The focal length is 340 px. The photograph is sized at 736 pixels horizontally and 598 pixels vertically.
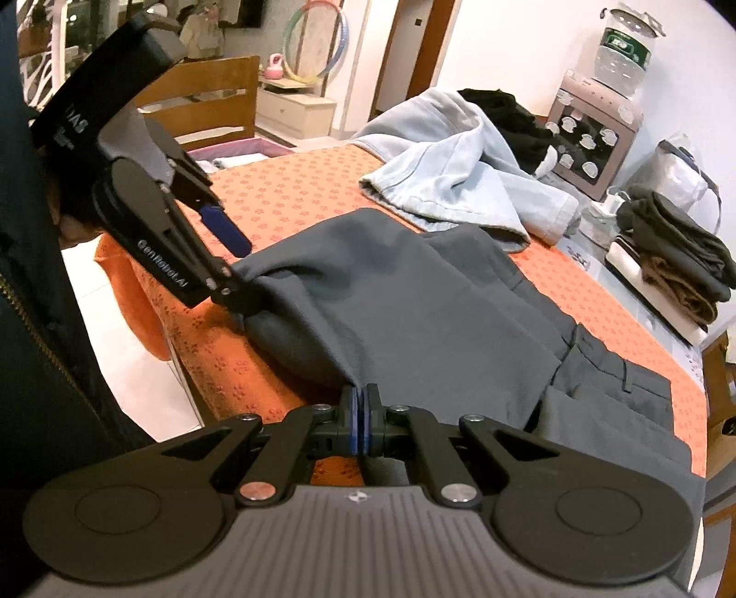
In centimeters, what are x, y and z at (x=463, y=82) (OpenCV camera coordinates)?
(43.5, -97.1, 116.7)

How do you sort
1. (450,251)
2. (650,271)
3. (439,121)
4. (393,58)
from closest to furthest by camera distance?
(450,251) → (650,271) → (439,121) → (393,58)

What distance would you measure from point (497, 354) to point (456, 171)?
1.092 ft

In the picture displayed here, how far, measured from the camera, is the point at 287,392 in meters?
0.237

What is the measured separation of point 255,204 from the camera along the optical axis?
39.4cm

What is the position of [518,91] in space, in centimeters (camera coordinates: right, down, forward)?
(61.3, -85.6, 102.6)

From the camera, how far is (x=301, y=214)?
1.305 feet

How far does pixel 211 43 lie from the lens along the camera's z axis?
319.6 centimetres

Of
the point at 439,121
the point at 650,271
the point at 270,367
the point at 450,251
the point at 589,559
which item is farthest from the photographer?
the point at 439,121

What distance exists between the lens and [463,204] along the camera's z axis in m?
0.452

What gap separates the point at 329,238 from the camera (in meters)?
0.276

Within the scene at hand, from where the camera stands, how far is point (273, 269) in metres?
0.239

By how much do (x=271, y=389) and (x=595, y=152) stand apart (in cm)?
108.9

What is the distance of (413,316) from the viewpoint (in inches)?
10.87

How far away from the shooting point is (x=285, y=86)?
262.6cm

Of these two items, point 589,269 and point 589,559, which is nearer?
point 589,559

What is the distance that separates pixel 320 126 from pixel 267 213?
114.55 inches

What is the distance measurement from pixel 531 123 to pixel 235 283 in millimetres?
679

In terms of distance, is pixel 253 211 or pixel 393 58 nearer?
pixel 253 211

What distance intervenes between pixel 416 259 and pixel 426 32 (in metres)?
3.965

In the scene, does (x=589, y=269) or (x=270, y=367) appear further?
(x=589, y=269)

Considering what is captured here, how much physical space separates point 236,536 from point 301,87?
11.530 feet

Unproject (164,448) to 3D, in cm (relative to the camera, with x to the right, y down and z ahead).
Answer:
(-4.4, 3.1, 6.4)
